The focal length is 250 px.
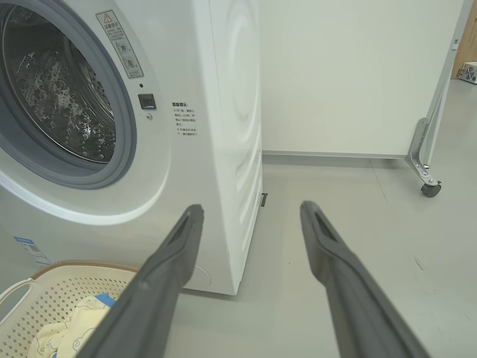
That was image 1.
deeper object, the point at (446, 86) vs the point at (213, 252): the point at (446, 86)
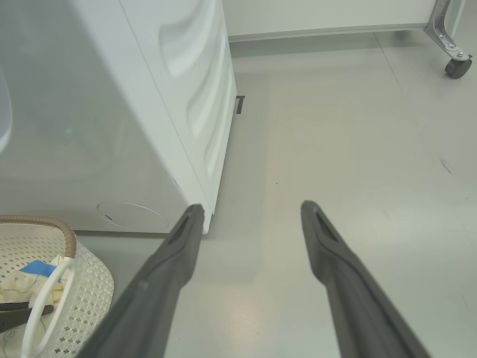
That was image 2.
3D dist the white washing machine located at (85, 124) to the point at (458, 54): 84.1 centimeters
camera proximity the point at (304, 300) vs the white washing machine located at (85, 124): the white washing machine located at (85, 124)
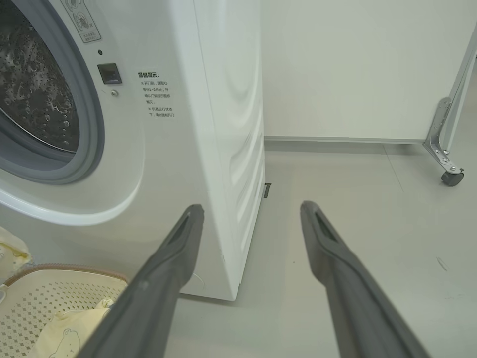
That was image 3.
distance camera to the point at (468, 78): 73.7 centimeters
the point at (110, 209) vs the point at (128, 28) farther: the point at (110, 209)
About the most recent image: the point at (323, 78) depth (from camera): 81.5 centimeters
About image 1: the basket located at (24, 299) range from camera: 50.8 centimeters
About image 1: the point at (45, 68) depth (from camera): 55.6 centimeters
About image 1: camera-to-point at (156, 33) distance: 28.8 centimeters
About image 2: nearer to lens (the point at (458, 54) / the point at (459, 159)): the point at (459, 159)
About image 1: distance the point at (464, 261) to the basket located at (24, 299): 104.0 centimeters
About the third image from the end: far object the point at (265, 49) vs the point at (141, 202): the point at (265, 49)
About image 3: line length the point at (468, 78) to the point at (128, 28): 100.3 centimeters
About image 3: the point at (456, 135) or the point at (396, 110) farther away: the point at (456, 135)
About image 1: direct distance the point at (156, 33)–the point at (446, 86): 99.9 centimeters
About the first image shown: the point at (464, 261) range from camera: 61.3 centimeters
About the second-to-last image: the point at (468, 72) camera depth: 63.2 centimeters
